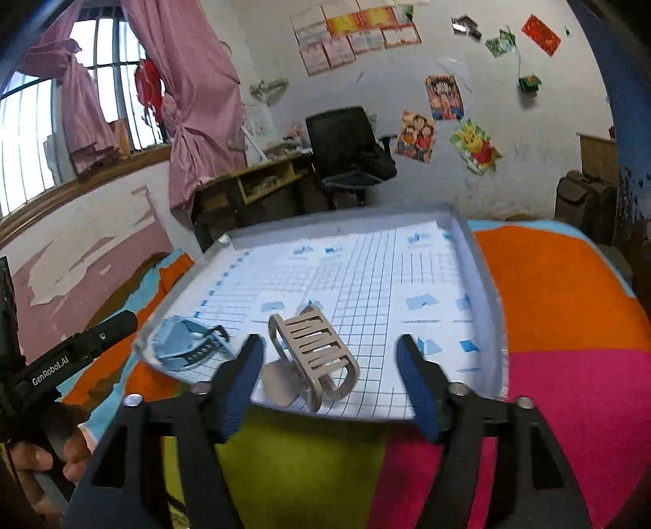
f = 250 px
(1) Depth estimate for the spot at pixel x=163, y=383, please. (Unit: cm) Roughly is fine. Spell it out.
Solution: twenty-one centimetres
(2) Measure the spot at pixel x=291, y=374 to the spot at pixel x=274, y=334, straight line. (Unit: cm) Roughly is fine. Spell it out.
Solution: three centimetres
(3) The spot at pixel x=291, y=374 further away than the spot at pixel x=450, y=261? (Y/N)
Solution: N
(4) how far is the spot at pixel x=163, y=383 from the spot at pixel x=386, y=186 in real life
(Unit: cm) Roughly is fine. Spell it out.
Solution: one hundred ninety-six centimetres
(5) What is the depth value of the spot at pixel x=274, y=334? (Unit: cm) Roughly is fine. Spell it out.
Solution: sixteen centimetres
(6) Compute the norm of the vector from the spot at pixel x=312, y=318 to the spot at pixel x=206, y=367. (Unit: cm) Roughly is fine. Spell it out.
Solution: eleven centimetres
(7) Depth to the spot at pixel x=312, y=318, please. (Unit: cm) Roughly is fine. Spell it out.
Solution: fifteen centimetres
